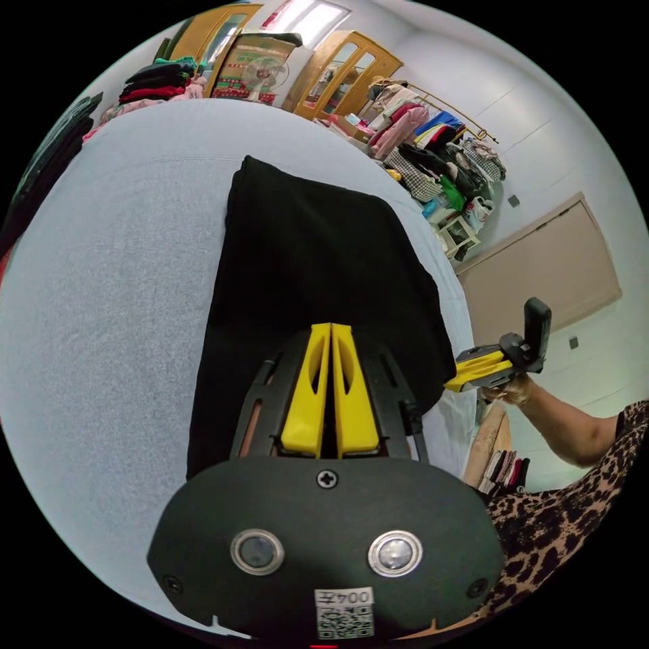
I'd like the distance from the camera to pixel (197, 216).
19.0 cm.
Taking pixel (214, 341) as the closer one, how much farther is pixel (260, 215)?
4.2 cm.
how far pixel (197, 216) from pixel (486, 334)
295.2 cm.
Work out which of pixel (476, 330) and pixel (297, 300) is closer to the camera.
Pixel (297, 300).
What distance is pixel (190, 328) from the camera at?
16.0 cm.
